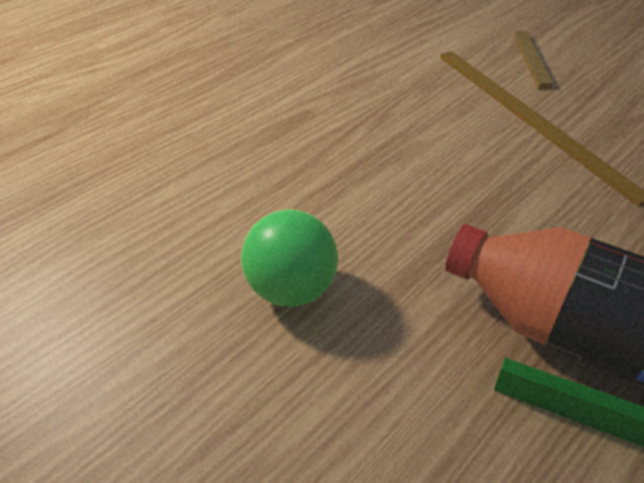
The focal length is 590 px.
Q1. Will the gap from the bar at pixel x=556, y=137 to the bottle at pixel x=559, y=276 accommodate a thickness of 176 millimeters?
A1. nope

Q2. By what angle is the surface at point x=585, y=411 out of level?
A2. 90°

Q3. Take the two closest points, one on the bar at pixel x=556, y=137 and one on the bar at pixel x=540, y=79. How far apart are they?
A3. 30 millimeters

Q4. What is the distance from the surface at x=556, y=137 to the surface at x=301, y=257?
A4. 259 millimeters

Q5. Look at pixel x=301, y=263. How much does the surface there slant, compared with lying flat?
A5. 52°

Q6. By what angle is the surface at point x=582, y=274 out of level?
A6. 25°

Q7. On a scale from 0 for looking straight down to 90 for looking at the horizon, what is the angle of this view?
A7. 45°

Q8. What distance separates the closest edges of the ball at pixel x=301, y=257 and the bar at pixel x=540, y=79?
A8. 279 millimeters

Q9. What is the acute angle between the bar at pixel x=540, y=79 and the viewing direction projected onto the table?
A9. 2°

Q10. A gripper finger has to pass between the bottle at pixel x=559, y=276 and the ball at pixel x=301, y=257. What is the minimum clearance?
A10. 61 millimeters

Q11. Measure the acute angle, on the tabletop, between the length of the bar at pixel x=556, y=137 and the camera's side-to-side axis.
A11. 63°

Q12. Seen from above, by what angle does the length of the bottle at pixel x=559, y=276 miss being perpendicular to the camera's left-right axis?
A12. 57°

